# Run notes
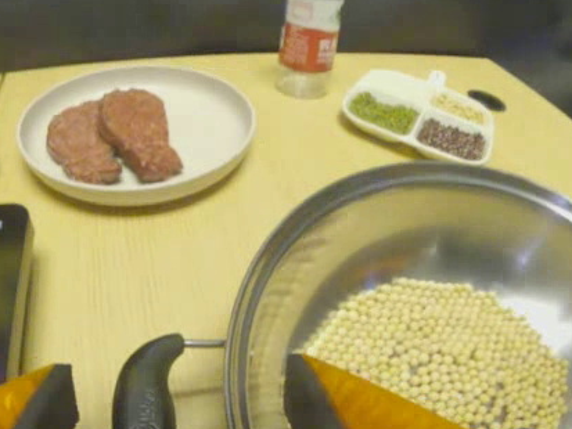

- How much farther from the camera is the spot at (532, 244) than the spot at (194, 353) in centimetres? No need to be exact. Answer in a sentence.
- The spot at (532, 244) sits deeper in the scene than the spot at (194, 353), by 4 cm.
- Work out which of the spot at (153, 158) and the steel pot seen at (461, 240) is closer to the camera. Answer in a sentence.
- In this photo, of the spot at (153, 158) and the steel pot seen at (461, 240), the one closer to the camera is the steel pot seen at (461, 240).
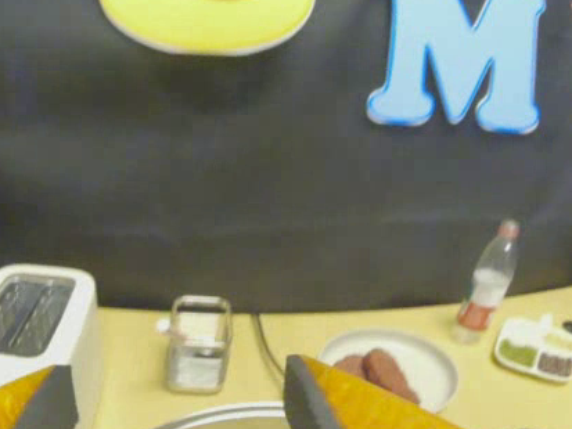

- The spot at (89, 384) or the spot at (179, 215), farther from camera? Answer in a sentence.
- Of the spot at (89, 384) and the spot at (179, 215), the one with the larger depth is the spot at (179, 215).
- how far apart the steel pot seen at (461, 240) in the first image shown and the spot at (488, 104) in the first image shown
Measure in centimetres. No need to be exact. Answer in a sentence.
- The direct distance between the steel pot seen at (461, 240) in the first image shown and the spot at (488, 104) in the first image shown works out to 33 cm.
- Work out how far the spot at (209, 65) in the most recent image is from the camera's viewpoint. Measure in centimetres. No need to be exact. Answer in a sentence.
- Judging by eye, the spot at (209, 65) in the most recent image is 53 cm from the camera.
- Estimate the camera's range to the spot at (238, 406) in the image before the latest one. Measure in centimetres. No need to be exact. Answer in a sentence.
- Measured from the camera, the spot at (238, 406) in the image before the latest one is 14 cm away.
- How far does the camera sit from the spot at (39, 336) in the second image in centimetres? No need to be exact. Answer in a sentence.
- The camera sees the spot at (39, 336) in the second image at a depth of 36 cm.
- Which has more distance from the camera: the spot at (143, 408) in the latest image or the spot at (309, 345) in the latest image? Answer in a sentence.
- Seen from the camera, of the spot at (309, 345) in the latest image and the spot at (143, 408) in the latest image the further one is the spot at (309, 345) in the latest image.
